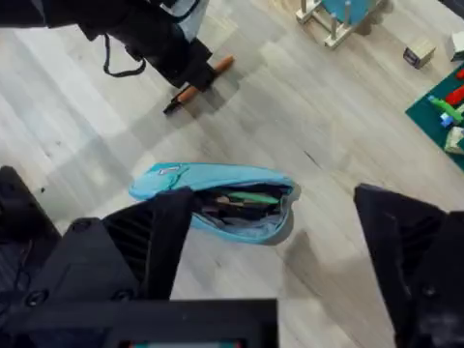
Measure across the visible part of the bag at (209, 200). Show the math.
True size ~ 9.6 cm
Opposite edges: (206, 230), (215, 163)
Size in the image = sqrt((215 - 206)**2 + (230 - 163)**2) = 68 px
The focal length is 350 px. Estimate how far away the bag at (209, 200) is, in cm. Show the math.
Depth = focal length * true size / size in the image = 350 * 9.6 / 68 = 49.4 cm
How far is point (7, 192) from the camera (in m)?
0.59
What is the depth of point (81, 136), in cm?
60.6
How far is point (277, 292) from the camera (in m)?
0.51
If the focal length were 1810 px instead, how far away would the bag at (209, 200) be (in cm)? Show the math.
Depth = focal length * true size / size in the image = 1810 * 9.6 / 68 = 255.5 cm
